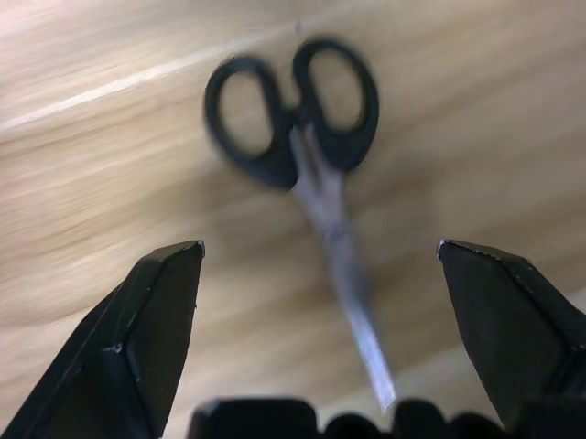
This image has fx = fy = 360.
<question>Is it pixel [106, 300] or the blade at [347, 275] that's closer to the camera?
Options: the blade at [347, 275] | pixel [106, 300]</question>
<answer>pixel [106, 300]</answer>
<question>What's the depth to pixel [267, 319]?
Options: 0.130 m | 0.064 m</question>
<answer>0.130 m</answer>
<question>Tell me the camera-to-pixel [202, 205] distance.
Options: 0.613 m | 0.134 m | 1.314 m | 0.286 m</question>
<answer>0.134 m</answer>
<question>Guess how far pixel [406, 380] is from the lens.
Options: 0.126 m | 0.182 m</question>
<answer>0.126 m</answer>
